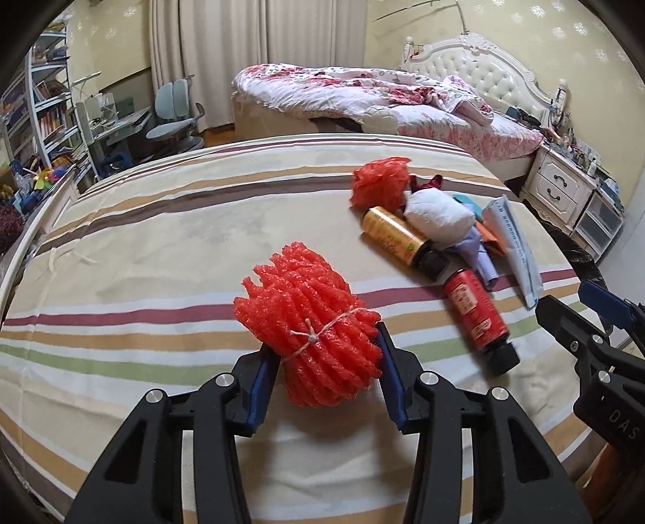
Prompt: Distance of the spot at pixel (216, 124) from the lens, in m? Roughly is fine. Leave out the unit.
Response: 2.20

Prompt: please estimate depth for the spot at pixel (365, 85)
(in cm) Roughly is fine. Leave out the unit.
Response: 72

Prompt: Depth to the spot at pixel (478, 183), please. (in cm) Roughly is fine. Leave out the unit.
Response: 27

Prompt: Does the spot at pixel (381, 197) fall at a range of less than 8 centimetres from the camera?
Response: No

